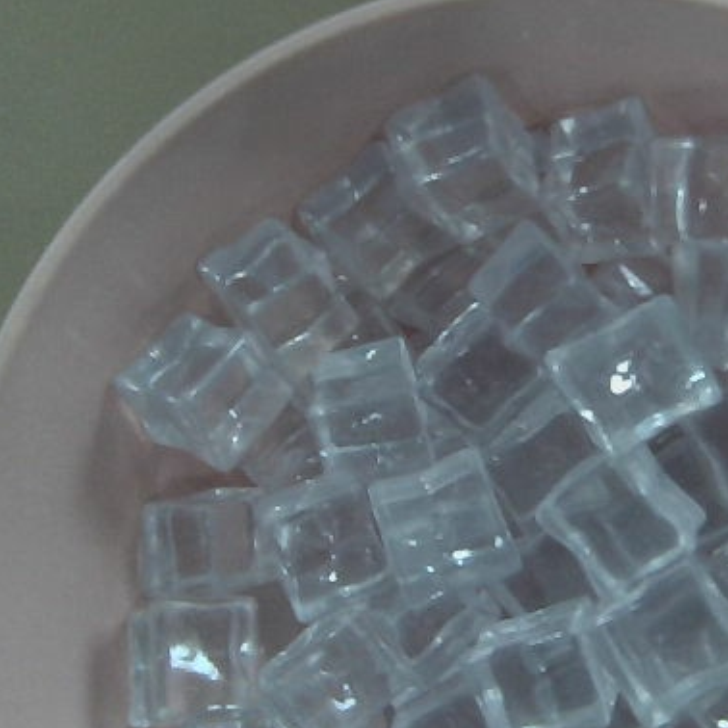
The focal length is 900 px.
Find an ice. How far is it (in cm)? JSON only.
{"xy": [193, 651], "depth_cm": 17.6}
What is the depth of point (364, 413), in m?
0.18
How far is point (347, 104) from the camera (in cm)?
16.4
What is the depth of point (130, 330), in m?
0.17
